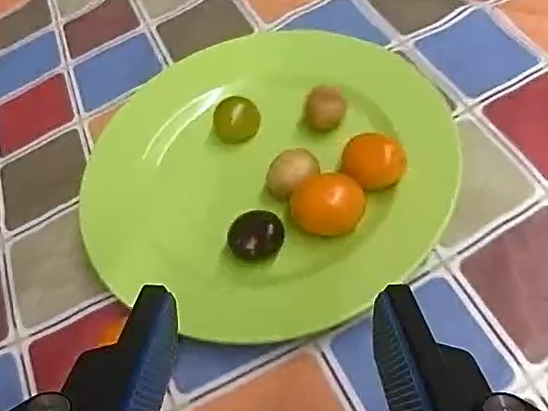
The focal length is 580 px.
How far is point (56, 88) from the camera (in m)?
0.445
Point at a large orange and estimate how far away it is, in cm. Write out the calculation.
Position in the image: (325, 203)
Edges: (289, 205), (365, 205)
Apparent size = 365 - 289 = 76 px
True size ≈ 3.8 cm
Distance from the camera = focal length * true size / apparent size = 580 * 3.8 / 76 = 29.0 cm
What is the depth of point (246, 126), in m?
0.348
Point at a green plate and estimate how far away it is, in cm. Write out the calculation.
Position in the image: (165, 191)
Edges: (83, 235), (458, 139)
Apparent size = sqrt((458 - 83)^2 + (235 - 139)^2) = 387 px
True size ≈ 21.9 cm
Distance from the camera = focal length * true size / apparent size = 580 * 21.9 / 387 = 32.8 cm
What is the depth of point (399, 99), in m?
0.342
